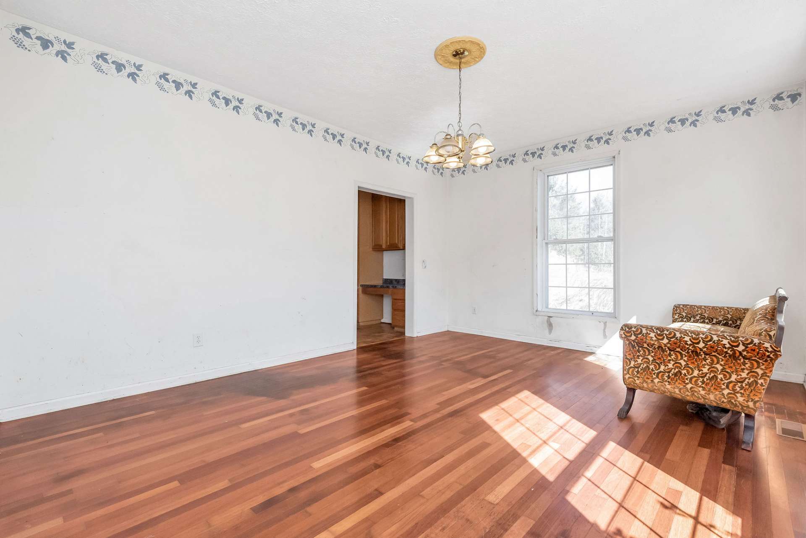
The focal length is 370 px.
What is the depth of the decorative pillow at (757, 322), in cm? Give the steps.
Edges: (772, 294), (772, 343)
Real size ≈ 34.1 cm
Apparent size = 343 - 294 = 49 px
Depth = focal length × real size / apparent size = 370 × 34.1 / 49 = 257.5 cm
